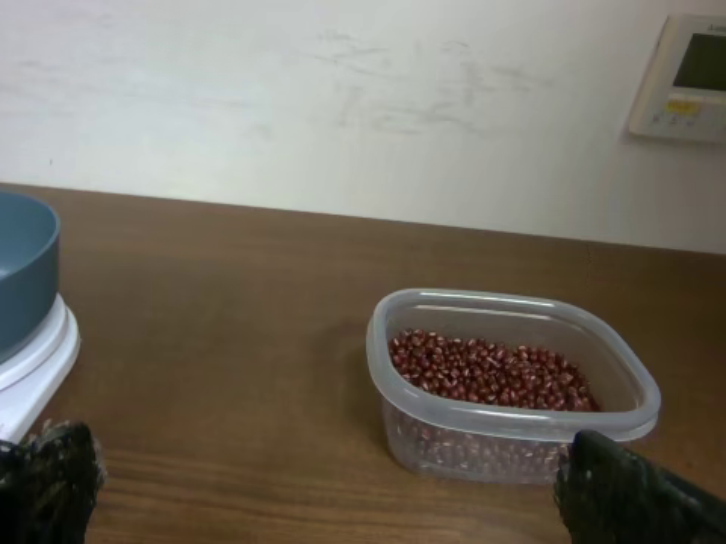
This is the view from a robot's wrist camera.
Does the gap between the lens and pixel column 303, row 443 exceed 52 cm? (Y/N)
N
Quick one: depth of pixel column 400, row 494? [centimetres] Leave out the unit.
28.5
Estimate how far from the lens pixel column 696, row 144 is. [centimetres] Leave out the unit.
60.1
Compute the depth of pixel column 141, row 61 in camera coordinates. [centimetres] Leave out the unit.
52.6
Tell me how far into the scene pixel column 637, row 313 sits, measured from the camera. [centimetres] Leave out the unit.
50.6
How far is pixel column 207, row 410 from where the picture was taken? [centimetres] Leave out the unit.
31.9
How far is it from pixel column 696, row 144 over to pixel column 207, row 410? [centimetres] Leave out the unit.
62.2
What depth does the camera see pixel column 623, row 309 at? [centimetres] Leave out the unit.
51.2
